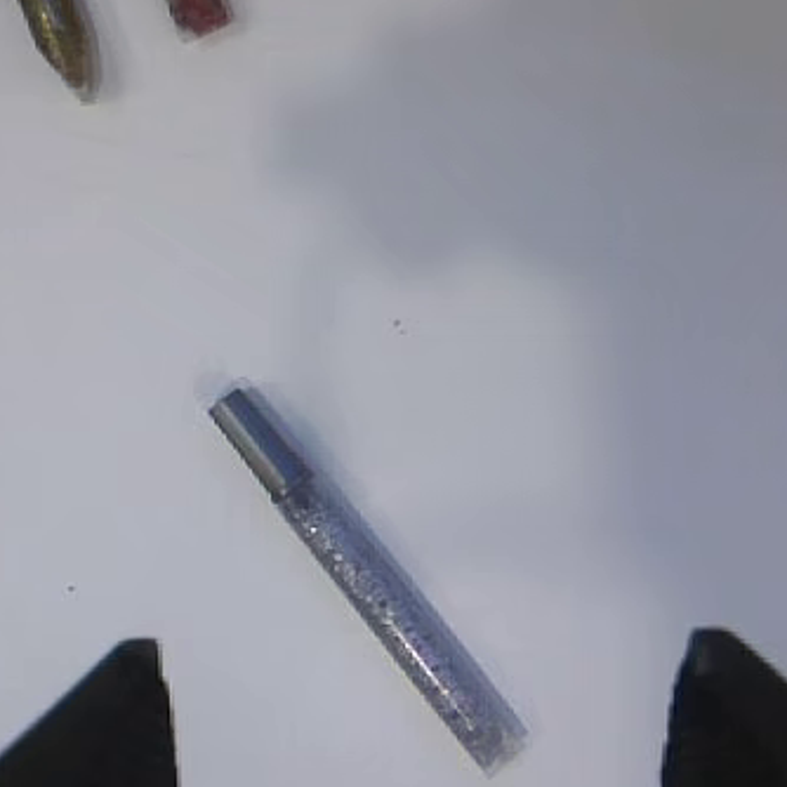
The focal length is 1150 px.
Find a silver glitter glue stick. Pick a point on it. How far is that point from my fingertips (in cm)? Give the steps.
Where the fingertips would meet: pixel (413, 668), depth ≈ 12.1 cm
Silver glitter glue stick: pixel (397, 611), depth ≈ 32.1 cm
Ahead = object depth - fingertip depth = 32.1 - 12.1 = 20.0 cm
Right of the fingertips ≈ -0.6 cm
Down from the fingertips ≈ 2.6 cm
Distance = sqrt(ahead^2 + right^2 + down^2) = sqrt(20.0^2 + (-0.6)^2 + 2.6^2) = 20.2 cm
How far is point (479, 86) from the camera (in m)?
0.32
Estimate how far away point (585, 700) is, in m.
0.33
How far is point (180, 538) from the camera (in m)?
0.33
